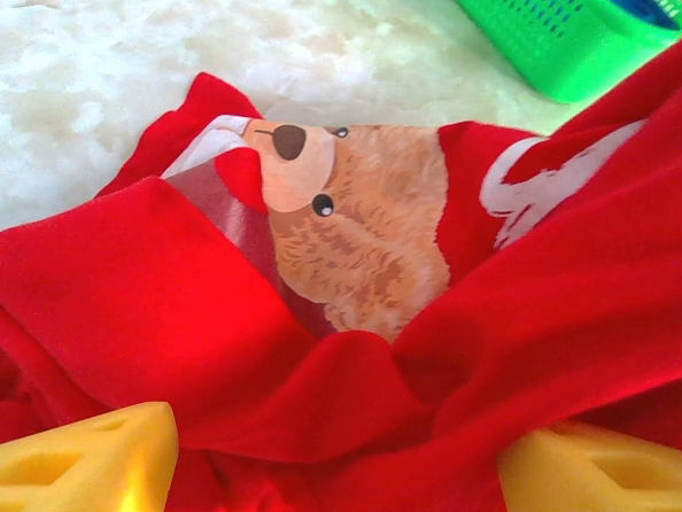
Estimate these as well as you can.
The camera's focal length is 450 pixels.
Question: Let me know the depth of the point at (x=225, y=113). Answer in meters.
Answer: 0.284

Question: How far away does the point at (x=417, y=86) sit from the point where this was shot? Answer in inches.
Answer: 13.9

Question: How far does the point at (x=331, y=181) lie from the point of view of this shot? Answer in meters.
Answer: 0.195

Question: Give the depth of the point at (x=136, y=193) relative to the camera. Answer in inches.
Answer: 5.8

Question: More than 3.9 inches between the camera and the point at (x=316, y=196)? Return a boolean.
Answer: true

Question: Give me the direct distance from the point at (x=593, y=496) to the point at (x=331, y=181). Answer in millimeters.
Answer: 153

